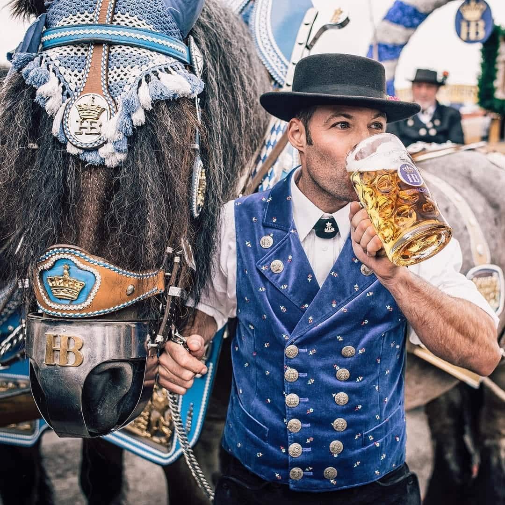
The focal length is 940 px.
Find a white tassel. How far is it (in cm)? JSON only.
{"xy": [58, 119], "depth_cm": 162.4}
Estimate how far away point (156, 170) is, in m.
1.65
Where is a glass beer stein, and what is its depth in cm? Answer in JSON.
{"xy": [397, 200], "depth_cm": 141.5}
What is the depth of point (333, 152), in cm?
171.7
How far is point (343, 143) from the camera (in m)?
1.71
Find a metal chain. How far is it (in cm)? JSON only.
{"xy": [188, 448], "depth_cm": 194.6}
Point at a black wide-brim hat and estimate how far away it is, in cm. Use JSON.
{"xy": [336, 88], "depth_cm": 172.2}
